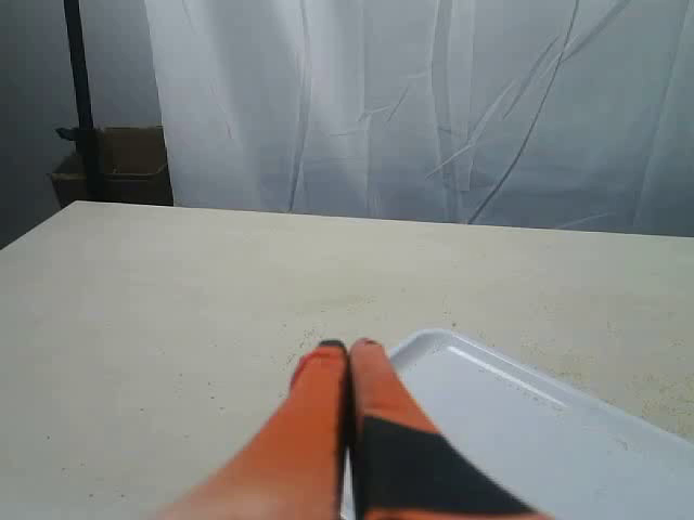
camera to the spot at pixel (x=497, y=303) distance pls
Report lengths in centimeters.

That's 54 cm.

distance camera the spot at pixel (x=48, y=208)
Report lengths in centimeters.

Looks like 113 cm.

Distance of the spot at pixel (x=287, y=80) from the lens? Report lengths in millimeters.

786 mm, roughly.

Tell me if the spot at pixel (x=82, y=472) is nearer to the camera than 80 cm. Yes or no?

yes

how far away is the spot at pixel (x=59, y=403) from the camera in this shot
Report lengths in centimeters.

41 cm, roughly.

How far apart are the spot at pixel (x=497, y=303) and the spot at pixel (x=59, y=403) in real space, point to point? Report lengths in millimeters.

399 mm

